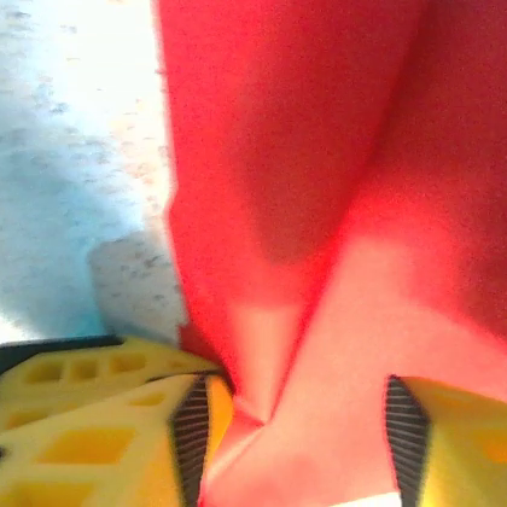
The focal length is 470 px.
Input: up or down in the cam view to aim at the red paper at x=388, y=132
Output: Up
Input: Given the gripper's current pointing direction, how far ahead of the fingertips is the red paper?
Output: Approximately 26 mm
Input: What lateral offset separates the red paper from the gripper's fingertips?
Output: 18 mm right
